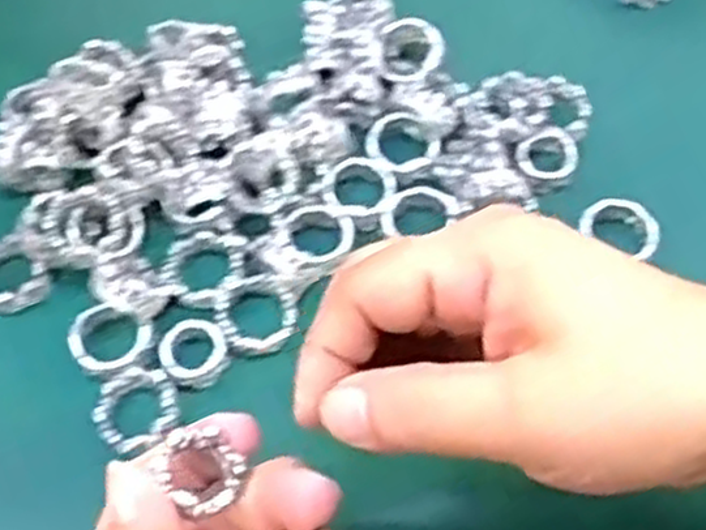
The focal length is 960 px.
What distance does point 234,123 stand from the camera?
375mm

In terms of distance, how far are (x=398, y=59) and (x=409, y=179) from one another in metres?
0.060

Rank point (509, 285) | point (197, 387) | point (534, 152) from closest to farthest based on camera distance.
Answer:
1. point (509, 285)
2. point (197, 387)
3. point (534, 152)

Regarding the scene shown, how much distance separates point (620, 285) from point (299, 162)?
16.8 cm

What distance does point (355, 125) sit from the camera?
0.391 m

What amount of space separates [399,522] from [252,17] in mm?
261

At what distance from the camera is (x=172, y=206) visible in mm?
368

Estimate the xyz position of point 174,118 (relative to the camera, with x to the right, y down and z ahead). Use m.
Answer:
(-0.072, -0.059, 0.382)

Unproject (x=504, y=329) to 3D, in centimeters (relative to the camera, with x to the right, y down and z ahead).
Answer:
(3.6, 1.5, 23.1)

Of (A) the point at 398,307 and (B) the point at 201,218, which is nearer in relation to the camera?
(A) the point at 398,307

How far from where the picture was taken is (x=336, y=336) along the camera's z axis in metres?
0.245

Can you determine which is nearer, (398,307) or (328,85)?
(398,307)

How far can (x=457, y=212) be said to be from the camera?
361 mm

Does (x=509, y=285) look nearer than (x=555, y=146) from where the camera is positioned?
Yes

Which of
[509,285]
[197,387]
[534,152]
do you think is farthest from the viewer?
[534,152]

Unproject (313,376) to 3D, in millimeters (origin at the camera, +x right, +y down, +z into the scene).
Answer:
(-10, 28, 249)

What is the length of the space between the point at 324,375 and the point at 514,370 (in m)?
0.051

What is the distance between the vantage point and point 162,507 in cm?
24.1

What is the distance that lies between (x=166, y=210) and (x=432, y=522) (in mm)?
152

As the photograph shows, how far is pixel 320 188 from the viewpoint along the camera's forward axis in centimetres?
37.1

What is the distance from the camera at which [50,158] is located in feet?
1.232

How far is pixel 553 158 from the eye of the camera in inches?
14.91

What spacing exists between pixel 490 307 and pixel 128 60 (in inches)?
8.89
